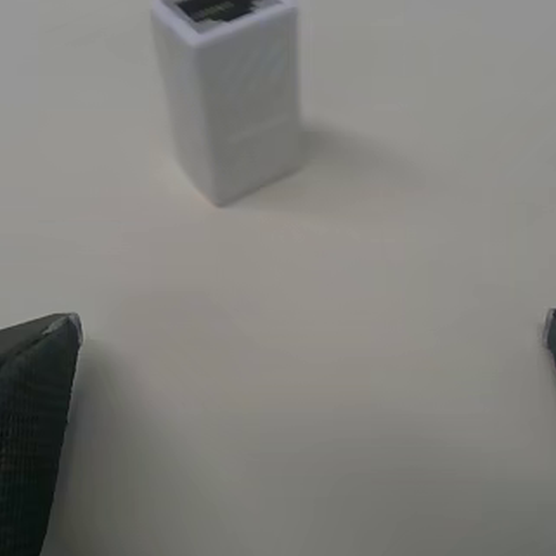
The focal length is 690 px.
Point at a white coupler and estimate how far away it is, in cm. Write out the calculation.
Pixel: (231, 108)
Edge pixels: (167, 102), (299, 75)
Size in pixels = √((299 - 167)² + (102 - 75)²) = 135 px
Real size ≈ 2.4 cm
Distance = focal length × real size / size in pixels = 690 × 2.4 / 135 = 12.3 cm
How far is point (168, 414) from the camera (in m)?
0.100
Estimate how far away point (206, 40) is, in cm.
10.3
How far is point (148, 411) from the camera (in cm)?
10.0
